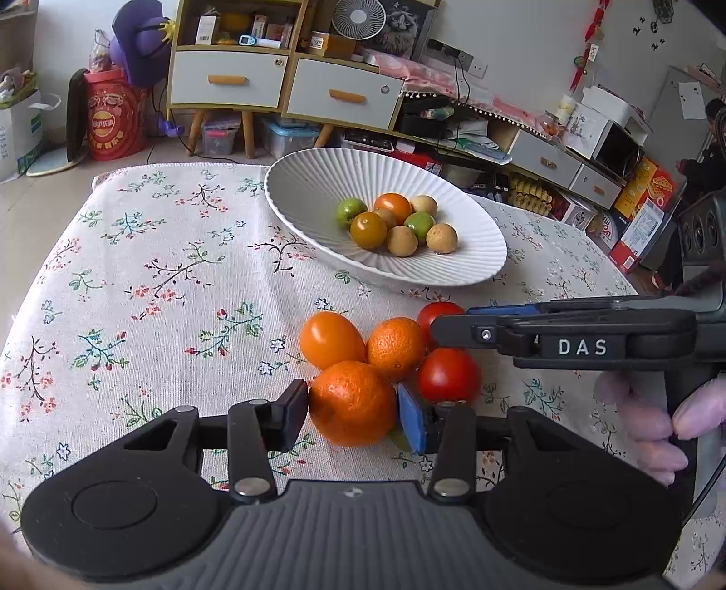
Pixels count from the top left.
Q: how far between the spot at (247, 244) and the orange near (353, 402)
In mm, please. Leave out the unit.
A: 161
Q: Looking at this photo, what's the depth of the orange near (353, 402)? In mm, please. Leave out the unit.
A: 138
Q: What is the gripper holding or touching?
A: An orange, between its jaws.
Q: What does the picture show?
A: A gripper reaches towards round orange and red fruits on a table with a floral cloth, with a white fluted bowl of small round fruits behind them and cabinets in the background.
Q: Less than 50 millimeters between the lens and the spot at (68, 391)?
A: no
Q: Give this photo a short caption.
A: A robotic gripper picks up an orange from a flowery tablecloth.
